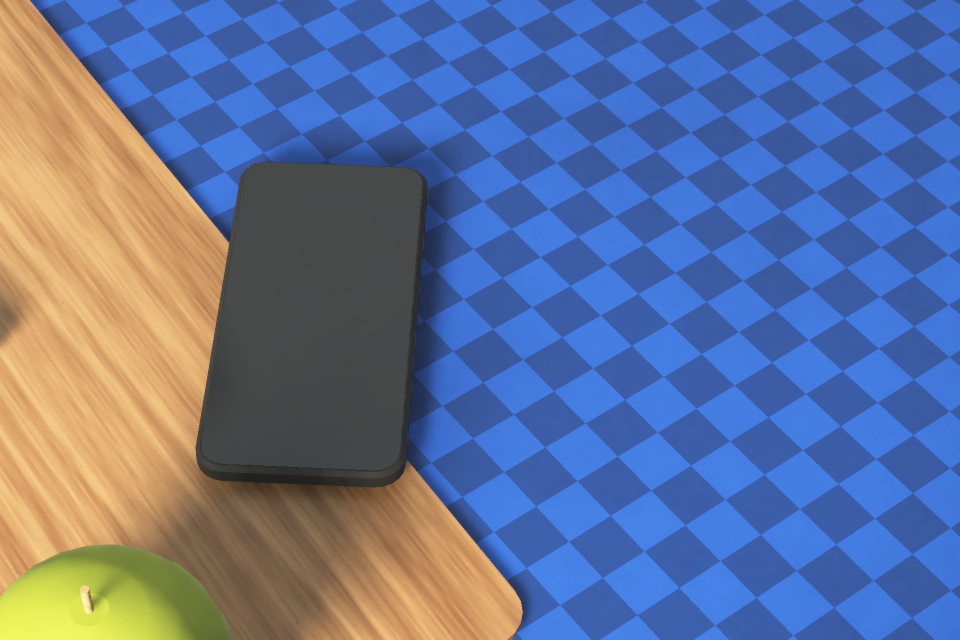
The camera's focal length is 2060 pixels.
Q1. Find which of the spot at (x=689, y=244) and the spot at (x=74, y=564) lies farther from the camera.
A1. The spot at (x=689, y=244).

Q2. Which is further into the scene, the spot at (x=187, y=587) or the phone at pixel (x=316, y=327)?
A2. The phone at pixel (x=316, y=327).

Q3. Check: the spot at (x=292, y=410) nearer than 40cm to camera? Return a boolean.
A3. False

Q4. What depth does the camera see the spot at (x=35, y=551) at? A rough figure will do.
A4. 67cm.

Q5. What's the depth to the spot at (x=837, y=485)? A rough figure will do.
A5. 69cm.

